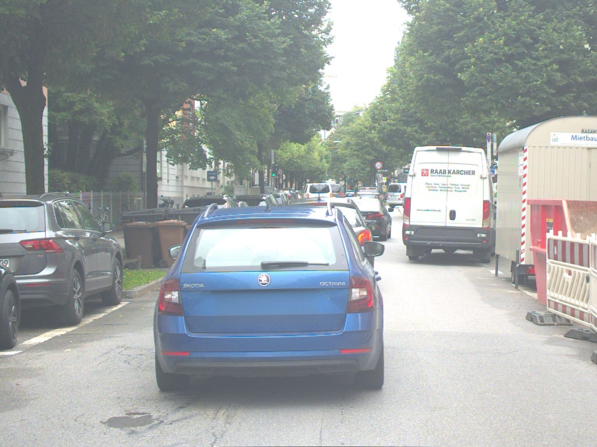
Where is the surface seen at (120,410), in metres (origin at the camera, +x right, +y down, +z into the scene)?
(-1.26, 1.32, 9.09)

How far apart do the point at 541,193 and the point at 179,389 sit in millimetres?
12627

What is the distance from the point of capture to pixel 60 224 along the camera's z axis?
1551 centimetres

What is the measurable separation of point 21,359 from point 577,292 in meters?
6.54

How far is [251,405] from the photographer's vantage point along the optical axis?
9.27 meters

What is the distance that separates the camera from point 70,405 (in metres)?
9.48

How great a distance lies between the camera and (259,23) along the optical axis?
30258mm

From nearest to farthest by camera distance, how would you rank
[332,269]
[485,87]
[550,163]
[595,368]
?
1. [332,269]
2. [595,368]
3. [550,163]
4. [485,87]

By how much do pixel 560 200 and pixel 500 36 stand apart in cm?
1582

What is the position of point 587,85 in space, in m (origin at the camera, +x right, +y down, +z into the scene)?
(7.59, -3.61, 33.50)

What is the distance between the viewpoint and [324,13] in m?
31.6

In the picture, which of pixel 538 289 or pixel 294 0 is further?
pixel 294 0

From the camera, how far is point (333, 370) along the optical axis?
8.73 meters

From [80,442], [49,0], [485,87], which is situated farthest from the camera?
[485,87]

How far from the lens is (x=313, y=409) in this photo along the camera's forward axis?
355 inches

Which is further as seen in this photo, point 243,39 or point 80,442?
point 243,39

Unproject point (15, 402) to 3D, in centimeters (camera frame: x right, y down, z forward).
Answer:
(-212, 134, 960)

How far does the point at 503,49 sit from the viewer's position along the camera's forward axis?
3273 centimetres

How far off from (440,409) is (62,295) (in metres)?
7.31

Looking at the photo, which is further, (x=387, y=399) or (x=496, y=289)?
(x=496, y=289)

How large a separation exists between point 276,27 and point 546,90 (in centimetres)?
735

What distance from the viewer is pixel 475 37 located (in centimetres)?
3390

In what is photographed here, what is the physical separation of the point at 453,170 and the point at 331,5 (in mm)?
5976
